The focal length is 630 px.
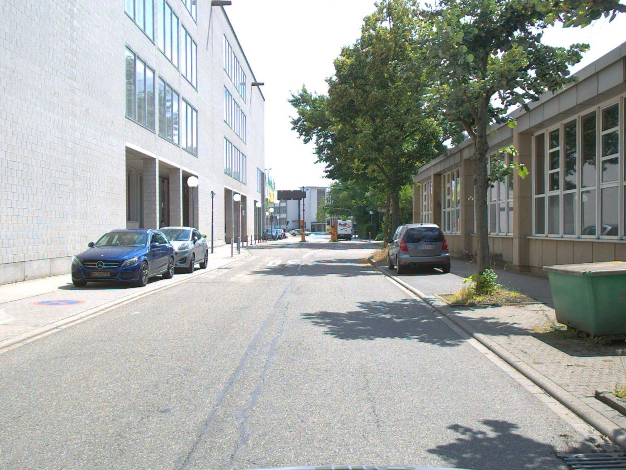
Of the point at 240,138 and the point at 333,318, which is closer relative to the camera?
the point at 333,318

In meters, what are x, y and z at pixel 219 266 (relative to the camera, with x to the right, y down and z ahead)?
(-3.97, 1.26, 26.87)

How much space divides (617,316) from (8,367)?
7430mm

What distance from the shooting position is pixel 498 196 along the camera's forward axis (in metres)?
23.9

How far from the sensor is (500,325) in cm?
972

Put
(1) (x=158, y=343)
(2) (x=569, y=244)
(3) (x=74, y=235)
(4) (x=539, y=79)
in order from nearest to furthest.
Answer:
(1) (x=158, y=343) → (4) (x=539, y=79) → (2) (x=569, y=244) → (3) (x=74, y=235)

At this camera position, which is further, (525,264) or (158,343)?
(525,264)

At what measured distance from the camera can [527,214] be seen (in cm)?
1985

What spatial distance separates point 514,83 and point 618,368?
6.06m

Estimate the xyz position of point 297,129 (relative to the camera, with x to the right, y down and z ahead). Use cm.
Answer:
(-142, -939, 5932)

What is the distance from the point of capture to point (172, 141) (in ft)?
117

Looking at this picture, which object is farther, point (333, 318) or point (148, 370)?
point (333, 318)

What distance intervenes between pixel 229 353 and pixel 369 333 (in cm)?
238

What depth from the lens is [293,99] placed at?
57167 mm

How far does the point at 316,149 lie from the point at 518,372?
194ft

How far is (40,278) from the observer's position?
738 inches

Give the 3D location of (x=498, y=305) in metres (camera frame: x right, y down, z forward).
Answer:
(3.51, 1.27, 11.86)

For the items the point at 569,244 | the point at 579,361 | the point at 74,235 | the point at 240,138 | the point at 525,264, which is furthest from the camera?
the point at 240,138

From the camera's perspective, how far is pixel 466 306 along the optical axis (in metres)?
12.0

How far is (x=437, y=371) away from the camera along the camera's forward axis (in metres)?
6.81

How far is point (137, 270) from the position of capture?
53.4 ft

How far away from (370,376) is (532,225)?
1475 cm

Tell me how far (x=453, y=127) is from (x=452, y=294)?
4.11 metres
